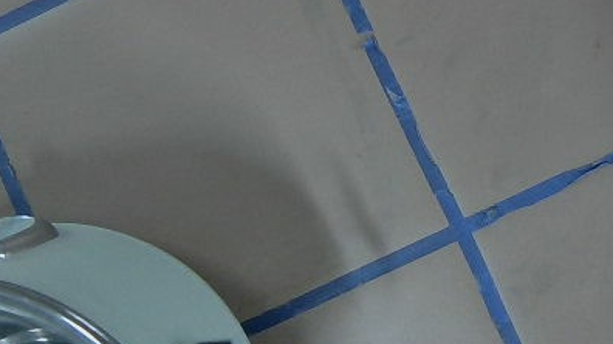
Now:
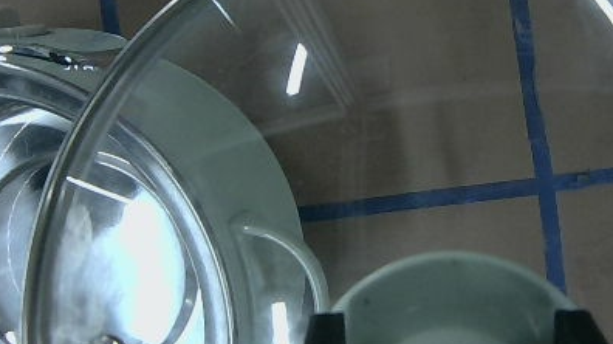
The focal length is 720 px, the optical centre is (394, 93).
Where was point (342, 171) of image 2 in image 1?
[275, 275]
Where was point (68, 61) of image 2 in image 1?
out of view
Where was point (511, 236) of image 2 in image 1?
[446, 286]
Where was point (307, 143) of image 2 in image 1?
[234, 260]
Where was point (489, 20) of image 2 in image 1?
[365, 97]
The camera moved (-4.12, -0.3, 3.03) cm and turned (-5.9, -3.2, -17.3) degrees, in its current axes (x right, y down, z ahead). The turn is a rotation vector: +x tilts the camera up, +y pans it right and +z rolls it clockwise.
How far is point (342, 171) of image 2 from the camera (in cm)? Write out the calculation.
Same point in image 1: (275, 275)
Lens distortion: small
Corrected for the turn = (275, 275) rotated by (5.9, 3.2, 17.3) degrees = (281, 161)
Shift in x = 281 - 342 = -61 px
Pixels from centre = 281 - 394 = -113 px
Depth = (focal length · move right - pixels from centre · move ahead) / shift = (720 · (-4.12) - (-113) · 3.03) / (-61) = (-2966.4 - (-342.39)) / (-61) = -2624.01 / (-61) = 43.0 cm
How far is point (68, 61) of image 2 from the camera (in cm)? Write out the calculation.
Same point in image 1: out of view, so can't triangulate
Estimated depth ≈ 32.1 cm
